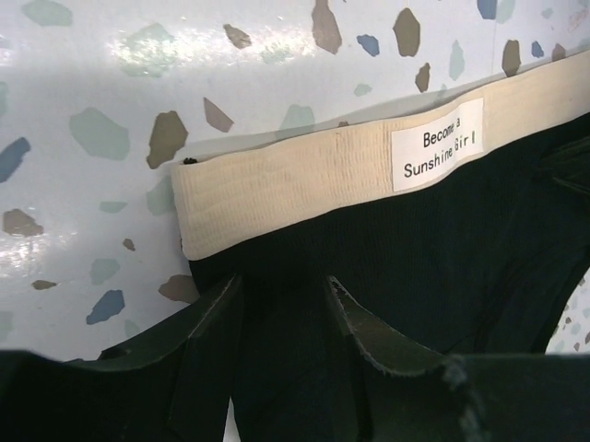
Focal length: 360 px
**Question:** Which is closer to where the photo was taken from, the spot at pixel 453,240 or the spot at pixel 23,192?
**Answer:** The spot at pixel 23,192

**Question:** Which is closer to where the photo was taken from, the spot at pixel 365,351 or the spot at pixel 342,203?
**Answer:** The spot at pixel 365,351

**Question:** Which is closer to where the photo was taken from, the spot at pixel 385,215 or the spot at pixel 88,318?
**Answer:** The spot at pixel 88,318

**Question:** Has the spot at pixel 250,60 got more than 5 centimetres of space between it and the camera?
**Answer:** Yep

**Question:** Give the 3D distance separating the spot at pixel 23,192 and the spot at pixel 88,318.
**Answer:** 4.9 centimetres

